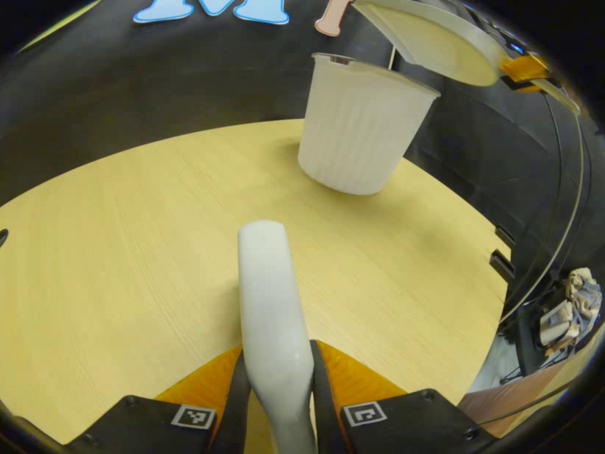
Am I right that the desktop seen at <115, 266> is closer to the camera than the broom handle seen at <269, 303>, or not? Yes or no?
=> No.
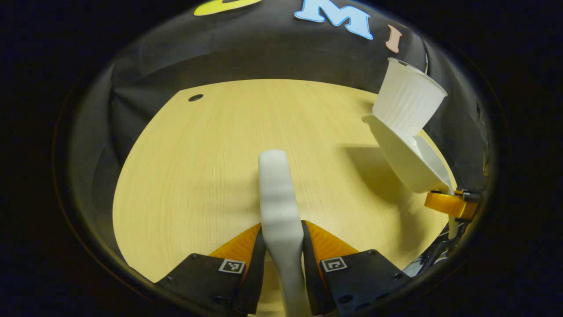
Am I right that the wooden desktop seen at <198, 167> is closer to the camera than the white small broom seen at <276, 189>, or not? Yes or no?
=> No.
